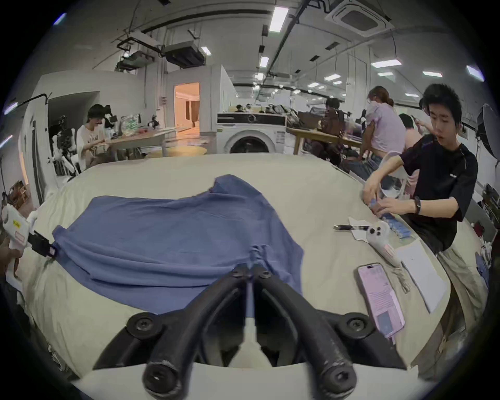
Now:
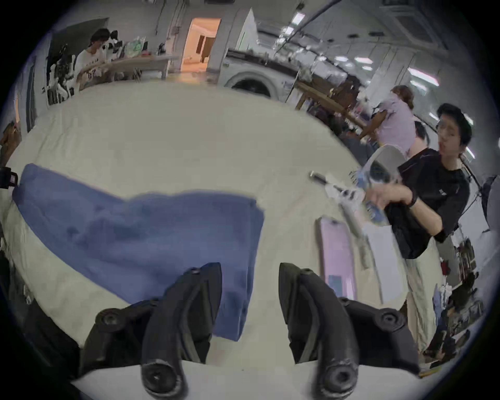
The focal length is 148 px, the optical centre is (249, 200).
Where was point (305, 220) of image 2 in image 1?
[345, 276]
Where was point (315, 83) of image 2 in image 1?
[302, 121]
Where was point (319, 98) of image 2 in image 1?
[311, 134]
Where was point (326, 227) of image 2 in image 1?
[365, 274]
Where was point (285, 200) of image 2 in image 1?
[323, 264]
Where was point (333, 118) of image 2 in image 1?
[329, 145]
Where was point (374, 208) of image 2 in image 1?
[398, 226]
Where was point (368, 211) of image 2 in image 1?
[395, 234]
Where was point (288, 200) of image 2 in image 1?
[326, 262]
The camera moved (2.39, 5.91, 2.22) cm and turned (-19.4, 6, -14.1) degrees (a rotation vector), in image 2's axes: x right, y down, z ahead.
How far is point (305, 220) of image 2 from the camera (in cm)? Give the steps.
In image 1: (345, 276)
Lens distortion: too large to triangulate
Estimated depth ≈ 25.0 cm
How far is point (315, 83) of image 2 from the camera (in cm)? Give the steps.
In image 1: (302, 121)
Lens distortion: too large to triangulate
Estimated depth ≈ 107.4 cm
